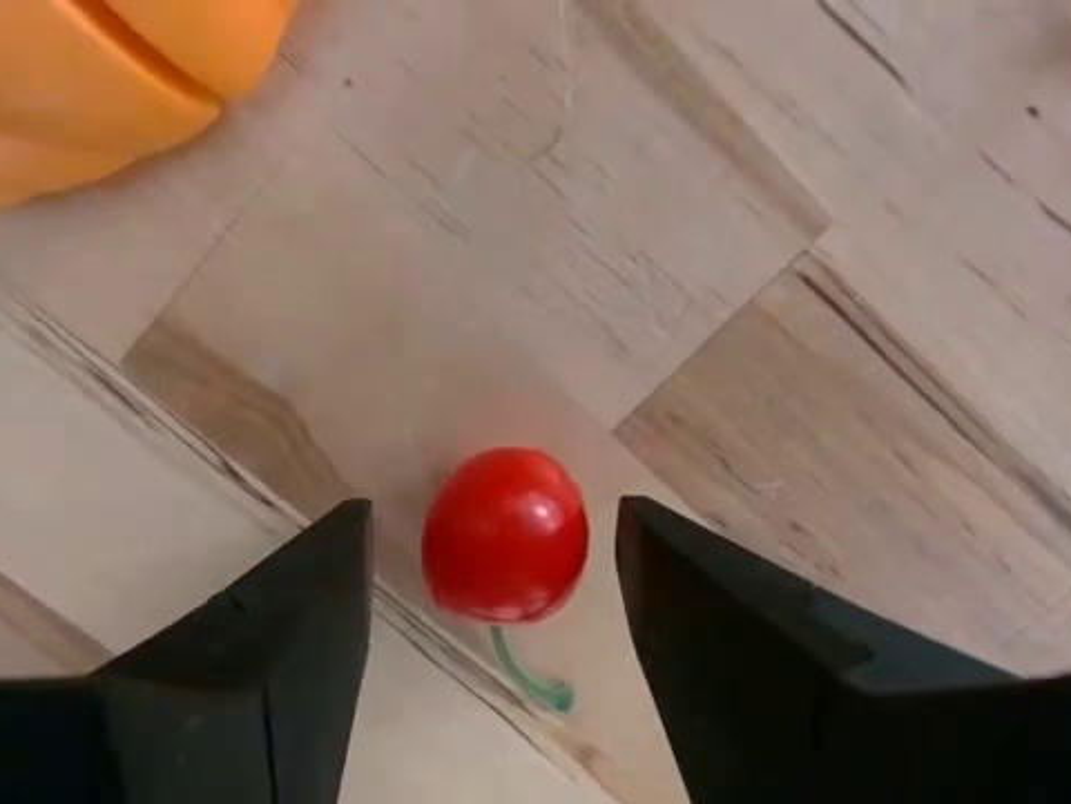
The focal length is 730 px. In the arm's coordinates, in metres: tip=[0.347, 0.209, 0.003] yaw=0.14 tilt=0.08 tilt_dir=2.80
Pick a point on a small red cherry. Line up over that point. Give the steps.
Small red cherry: at (505, 534)
Going straight down, the gripper lands at: (506, 527)
Gap right in the image ≈ 0.000 m
Gap up in the image ≈ 0.004 m
Image right, in the arm's axes = (cos(yaw), sin(yaw)) = (cos(0.14), sin(0.14)) = (0.990, 0.140)
Image up, in the arm's axes = (-sin(yaw), cos(yaw)) = (-0.140, 0.990)
Move = gap right * image right + gap up * image up = 0.000 * (0.990, 0.140) + 0.004 * (-0.140, 0.990) = (-0.001, 0.004) m
Target = tip + move = (0.347, 0.209) + (-0.001, 0.004) = (0.346, 0.213) m
Length of the move = sqrt((-0.001)^2 + 0.004^2) = 0.004 m
Lined up before moving (within 0.02 m)? 0.004 < 0.02, so yes
